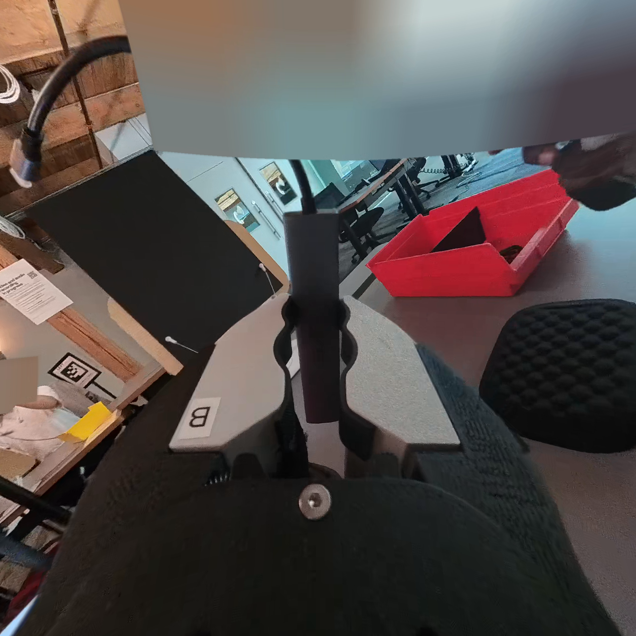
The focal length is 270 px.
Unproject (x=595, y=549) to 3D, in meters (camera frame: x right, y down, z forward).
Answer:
(0.185, 0.155, 0.179)

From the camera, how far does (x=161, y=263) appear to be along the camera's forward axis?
0.574 m

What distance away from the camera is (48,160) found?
12.132ft

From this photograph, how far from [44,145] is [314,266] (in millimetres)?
4748

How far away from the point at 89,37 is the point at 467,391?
3.948 meters

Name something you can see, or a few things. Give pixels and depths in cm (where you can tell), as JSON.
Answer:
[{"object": "red bin", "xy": [447, 279], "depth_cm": 46.5}, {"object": "loose plug", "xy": [24, 161], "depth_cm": 17.0}, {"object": "pale wooden stand", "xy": [147, 337], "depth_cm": 53.9}, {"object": "dark cable coil", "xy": [512, 253]}, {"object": "dark grey hub", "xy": [311, 275], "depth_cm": 12.1}]

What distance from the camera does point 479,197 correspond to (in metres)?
0.535

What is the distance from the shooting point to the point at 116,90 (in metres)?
3.426

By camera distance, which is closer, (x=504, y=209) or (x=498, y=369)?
(x=498, y=369)

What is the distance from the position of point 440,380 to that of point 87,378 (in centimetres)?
320.5

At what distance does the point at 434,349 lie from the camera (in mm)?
415

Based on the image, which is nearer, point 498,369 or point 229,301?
point 498,369

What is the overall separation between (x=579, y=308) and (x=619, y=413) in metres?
0.135

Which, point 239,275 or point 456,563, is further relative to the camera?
point 239,275

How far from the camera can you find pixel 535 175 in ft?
1.459

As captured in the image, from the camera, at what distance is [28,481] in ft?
5.041

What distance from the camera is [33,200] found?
3899 millimetres

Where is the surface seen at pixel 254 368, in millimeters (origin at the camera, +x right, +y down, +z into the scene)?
(-21, 17, 90)
